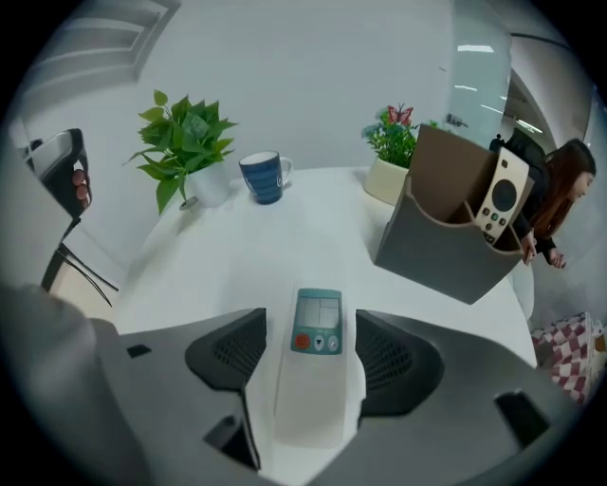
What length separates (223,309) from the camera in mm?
152

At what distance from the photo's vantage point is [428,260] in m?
0.134

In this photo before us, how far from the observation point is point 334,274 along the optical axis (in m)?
0.176

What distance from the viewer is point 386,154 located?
228mm

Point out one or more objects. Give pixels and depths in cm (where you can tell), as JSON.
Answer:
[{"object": "white remote control", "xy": [317, 365], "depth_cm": 10.8}, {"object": "grey container", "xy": [447, 252]}]

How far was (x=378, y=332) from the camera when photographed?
0.062 meters

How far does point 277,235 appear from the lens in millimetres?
230

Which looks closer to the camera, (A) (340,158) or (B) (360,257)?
(B) (360,257)

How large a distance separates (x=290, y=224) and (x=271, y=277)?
10.2 cm

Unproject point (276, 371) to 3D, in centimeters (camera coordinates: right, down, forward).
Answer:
(-2.8, 12.2, 10.7)

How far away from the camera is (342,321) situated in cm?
13.7

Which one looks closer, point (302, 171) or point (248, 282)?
point (248, 282)

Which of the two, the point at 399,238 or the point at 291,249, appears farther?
the point at 291,249

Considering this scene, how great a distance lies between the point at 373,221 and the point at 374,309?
0.150 m

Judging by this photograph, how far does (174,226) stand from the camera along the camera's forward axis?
11.12 inches

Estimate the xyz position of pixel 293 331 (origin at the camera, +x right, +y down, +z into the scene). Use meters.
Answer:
(-0.013, 0.088, 0.128)

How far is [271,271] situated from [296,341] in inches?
3.63

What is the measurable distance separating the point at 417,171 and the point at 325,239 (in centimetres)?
15.0
